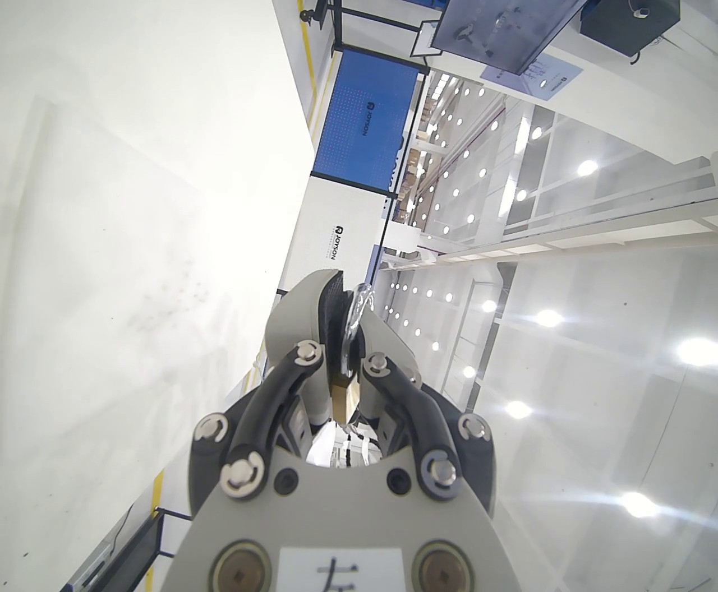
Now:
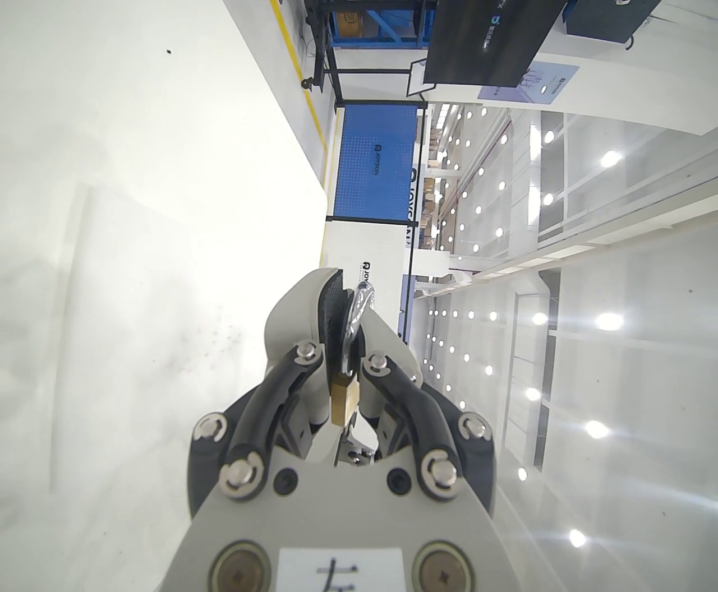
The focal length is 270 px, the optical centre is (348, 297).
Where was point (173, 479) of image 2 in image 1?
[126, 437]
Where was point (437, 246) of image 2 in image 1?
[410, 222]
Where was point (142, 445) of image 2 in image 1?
[95, 406]
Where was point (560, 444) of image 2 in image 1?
[484, 418]
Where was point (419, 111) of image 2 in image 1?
[420, 76]
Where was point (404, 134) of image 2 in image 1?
[400, 98]
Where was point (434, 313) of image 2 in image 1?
[395, 286]
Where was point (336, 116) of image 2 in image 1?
[332, 60]
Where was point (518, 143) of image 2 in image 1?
[506, 133]
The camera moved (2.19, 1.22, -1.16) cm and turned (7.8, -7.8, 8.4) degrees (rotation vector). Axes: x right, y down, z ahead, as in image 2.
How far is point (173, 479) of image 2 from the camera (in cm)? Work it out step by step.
Match in image 1: (126, 437)
Lens distortion: too large to triangulate
Depth: about 26.6 cm
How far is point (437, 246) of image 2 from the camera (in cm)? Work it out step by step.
Match in image 1: (410, 222)
Lens distortion: small
Without the rotation = (410, 222) rotated by (-7.8, 7.8, -8.4) degrees = (438, 247)
Parallax in x = 438 - 437 = 1 px, too small to triangulate
Depth: about 610.9 cm
